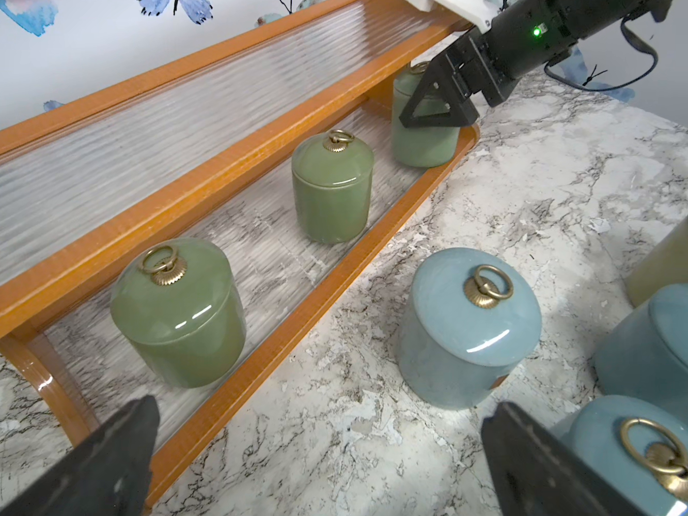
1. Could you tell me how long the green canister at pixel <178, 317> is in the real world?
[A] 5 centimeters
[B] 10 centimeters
B
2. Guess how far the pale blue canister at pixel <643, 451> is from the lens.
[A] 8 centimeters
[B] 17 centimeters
B
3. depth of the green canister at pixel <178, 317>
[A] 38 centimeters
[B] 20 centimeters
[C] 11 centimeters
B
